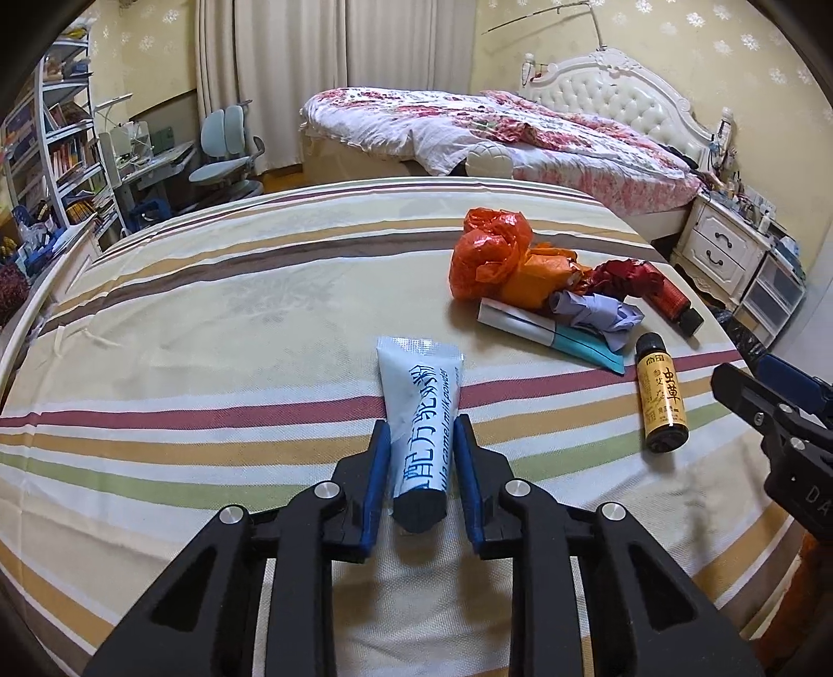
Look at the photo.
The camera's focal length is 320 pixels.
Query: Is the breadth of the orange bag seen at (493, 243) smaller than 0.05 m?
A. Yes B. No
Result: A
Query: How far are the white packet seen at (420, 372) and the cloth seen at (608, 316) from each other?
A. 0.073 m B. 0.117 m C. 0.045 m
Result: B
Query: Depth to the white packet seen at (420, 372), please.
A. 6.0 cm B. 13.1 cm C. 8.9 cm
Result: B
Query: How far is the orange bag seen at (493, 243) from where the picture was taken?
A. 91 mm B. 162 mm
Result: B
